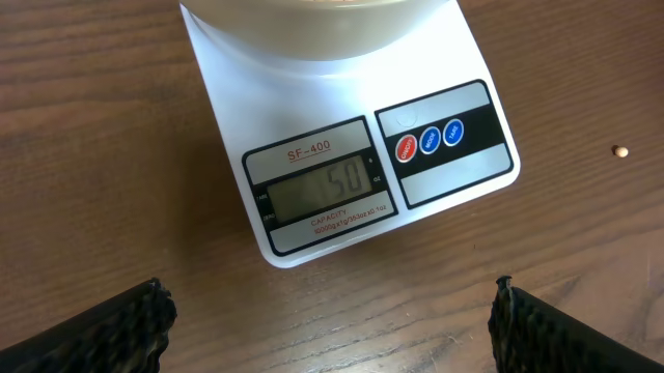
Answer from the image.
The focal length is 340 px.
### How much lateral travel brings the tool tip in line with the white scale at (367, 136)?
right: 1.8 cm

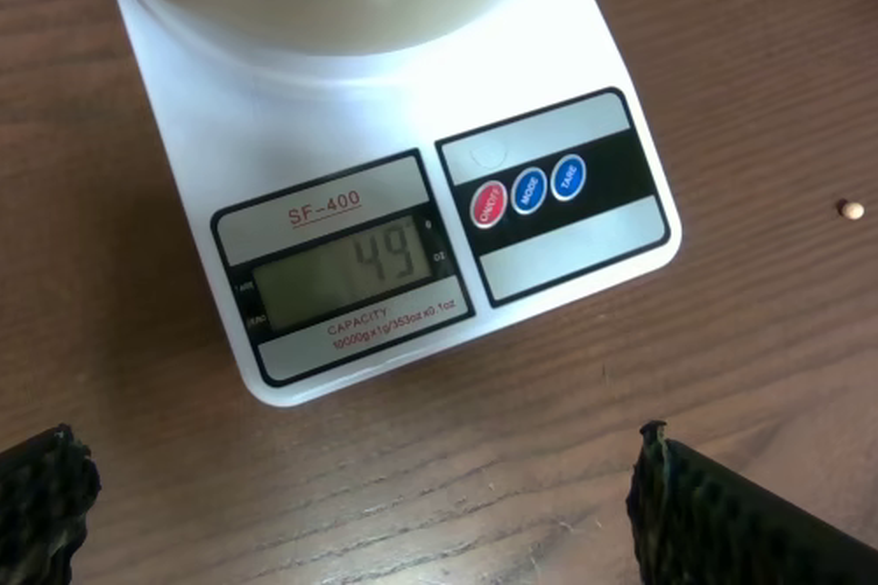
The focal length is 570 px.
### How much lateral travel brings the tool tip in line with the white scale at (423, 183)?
right: 1.8 cm

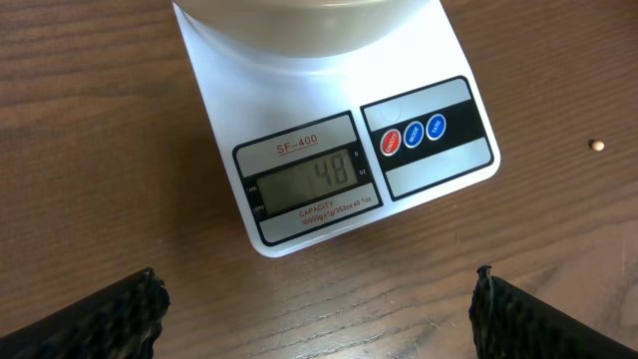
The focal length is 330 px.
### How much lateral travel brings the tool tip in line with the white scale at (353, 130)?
right: 1.8 cm

